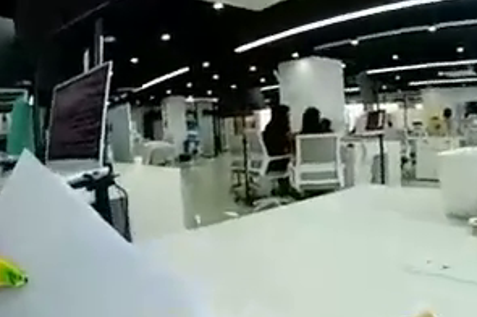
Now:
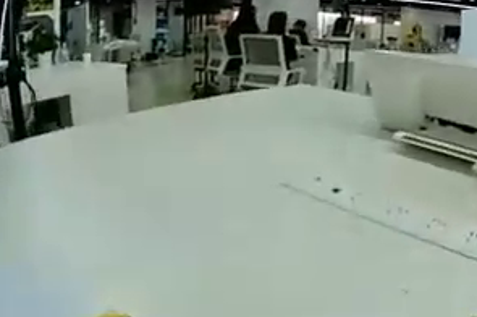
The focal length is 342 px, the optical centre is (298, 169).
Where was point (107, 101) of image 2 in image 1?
[161, 206]
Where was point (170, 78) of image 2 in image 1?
[205, 179]
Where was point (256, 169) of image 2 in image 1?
[379, 260]
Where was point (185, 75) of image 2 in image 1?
[219, 176]
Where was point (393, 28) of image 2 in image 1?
[416, 112]
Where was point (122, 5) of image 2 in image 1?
[151, 107]
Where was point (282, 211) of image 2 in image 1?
[417, 286]
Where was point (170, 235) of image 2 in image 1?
[349, 313]
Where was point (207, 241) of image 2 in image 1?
[379, 313]
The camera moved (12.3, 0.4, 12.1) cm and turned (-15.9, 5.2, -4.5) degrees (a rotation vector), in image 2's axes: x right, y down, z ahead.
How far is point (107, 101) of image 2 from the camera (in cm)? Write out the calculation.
Same point in image 1: (161, 206)
Lens distortion: too large to triangulate
Estimated depth: about 180.5 cm
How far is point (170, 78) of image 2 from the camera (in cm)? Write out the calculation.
Same point in image 1: (205, 179)
Lens distortion: too large to triangulate
Estimated depth: about 483.0 cm
